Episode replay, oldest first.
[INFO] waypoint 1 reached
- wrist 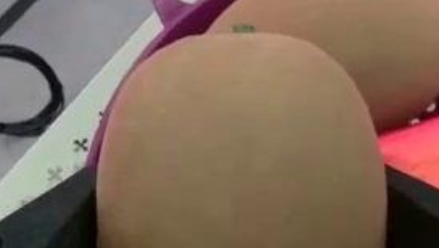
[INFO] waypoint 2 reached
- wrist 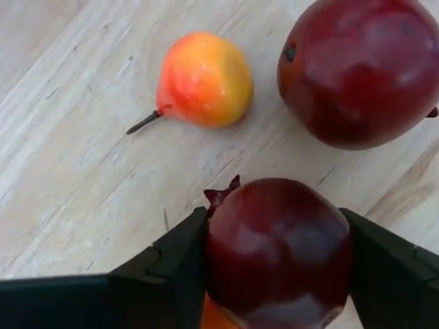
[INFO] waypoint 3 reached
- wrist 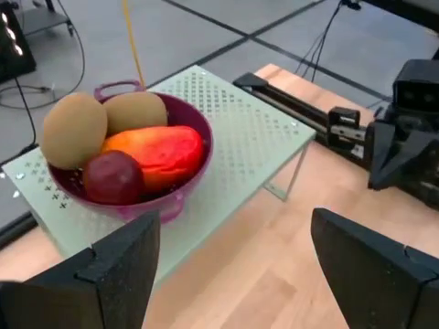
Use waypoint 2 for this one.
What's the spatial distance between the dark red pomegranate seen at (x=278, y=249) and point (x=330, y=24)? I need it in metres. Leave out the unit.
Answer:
0.059
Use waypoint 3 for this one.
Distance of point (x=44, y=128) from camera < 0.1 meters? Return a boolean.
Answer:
false
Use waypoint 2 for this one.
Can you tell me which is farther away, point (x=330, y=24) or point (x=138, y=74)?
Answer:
point (x=138, y=74)
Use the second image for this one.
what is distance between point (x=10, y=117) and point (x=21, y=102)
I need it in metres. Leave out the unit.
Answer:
0.008
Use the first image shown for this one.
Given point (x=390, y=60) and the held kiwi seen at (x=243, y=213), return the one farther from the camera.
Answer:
point (x=390, y=60)
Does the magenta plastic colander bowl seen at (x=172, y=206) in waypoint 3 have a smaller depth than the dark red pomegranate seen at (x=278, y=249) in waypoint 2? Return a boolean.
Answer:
false
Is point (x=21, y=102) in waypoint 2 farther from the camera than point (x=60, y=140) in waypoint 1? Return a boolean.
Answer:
false
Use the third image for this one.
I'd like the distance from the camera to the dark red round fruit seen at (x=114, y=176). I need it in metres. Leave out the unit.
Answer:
0.222
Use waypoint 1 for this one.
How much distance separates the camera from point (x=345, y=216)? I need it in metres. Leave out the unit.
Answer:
0.078
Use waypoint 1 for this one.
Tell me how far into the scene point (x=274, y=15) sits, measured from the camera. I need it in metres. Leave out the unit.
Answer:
0.130
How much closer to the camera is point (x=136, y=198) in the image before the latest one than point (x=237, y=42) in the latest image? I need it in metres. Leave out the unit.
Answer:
2.482
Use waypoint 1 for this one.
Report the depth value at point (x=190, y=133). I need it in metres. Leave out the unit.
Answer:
0.078
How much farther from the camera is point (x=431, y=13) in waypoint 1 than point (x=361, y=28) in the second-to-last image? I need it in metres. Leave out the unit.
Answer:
0.058
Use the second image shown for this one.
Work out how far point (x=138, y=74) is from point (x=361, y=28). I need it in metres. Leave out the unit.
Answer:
0.084
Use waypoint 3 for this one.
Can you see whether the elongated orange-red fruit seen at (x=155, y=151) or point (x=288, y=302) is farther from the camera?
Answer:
point (x=288, y=302)
